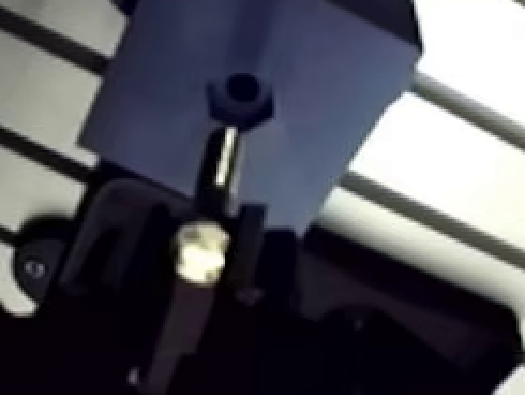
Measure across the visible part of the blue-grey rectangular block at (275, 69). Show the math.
Physical size ≈ 7.3 cm
Edges: (138, 3), (377, 119)
Size in the image = √((377 − 138)² + (119 − 3)²) = 266 px
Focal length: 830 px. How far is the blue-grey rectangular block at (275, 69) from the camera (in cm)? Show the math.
Depth = focal length × physical size ÷ size in the image = 830 × 7.3 ÷ 266 = 22.8 cm
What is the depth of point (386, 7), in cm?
23.1
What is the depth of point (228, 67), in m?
0.221
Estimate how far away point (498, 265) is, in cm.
35.1
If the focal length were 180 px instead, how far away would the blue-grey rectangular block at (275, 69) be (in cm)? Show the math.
Depth = focal length × physical size ÷ size in the image = 180 × 7.3 ÷ 266 = 4.9 cm
